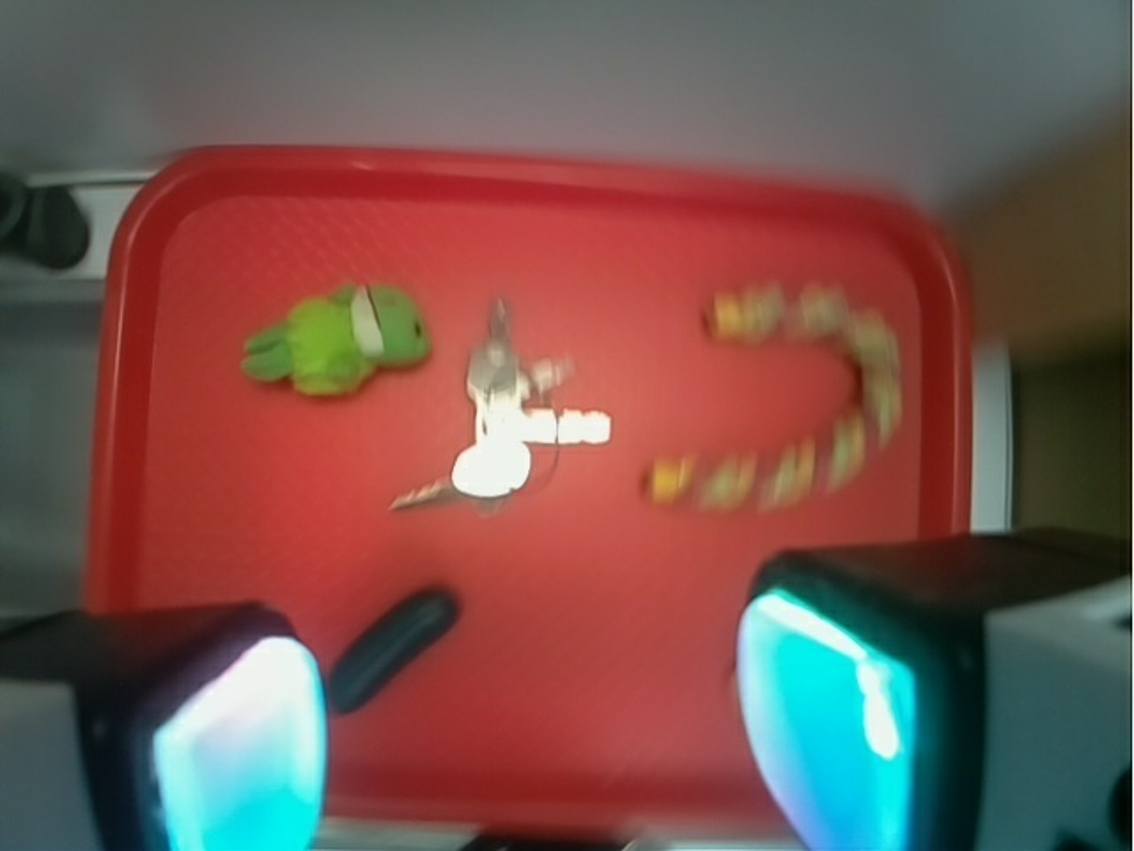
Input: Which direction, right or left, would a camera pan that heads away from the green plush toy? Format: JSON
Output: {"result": "right"}
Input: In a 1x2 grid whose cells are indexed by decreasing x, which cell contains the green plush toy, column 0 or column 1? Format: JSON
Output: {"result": "column 1"}
